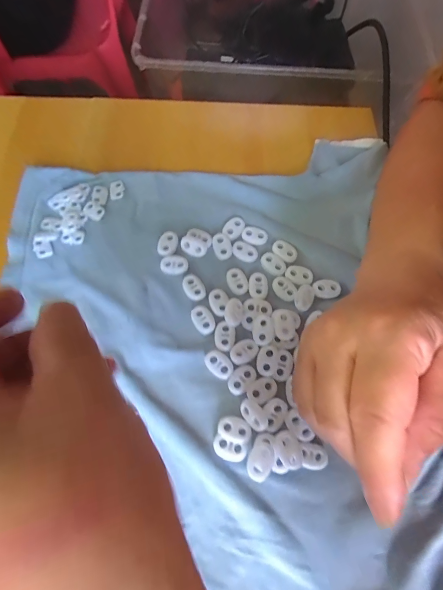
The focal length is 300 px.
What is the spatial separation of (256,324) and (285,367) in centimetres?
3.7

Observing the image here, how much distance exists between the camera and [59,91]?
2.602 ft

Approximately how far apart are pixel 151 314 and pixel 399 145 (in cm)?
26.2

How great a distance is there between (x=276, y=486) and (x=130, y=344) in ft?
0.45

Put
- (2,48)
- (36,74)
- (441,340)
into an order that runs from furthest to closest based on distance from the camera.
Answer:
(36,74) > (2,48) > (441,340)

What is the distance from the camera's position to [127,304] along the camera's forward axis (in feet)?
0.76

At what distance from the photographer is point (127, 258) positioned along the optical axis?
24.8 centimetres

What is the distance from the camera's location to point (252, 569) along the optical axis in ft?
0.58

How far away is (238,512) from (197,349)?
0.347ft

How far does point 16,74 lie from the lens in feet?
2.36

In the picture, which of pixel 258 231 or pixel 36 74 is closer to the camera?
pixel 258 231

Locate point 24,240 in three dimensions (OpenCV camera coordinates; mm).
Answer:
(-162, -45, 246)

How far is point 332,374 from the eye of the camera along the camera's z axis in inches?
5.40

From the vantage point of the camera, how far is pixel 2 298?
13.1cm

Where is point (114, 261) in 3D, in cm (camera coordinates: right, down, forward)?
(-8.8, -2.8, 24.6)

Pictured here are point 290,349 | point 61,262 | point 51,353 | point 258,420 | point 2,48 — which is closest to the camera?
point 51,353

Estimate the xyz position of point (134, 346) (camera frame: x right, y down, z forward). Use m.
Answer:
(-0.064, 0.038, 0.218)

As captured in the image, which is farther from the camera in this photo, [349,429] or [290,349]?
[290,349]

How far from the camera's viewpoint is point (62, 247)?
0.25 metres

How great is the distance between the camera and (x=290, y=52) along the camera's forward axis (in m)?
0.40

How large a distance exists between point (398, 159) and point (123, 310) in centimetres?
26.1

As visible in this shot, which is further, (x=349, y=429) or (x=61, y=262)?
(x=61, y=262)
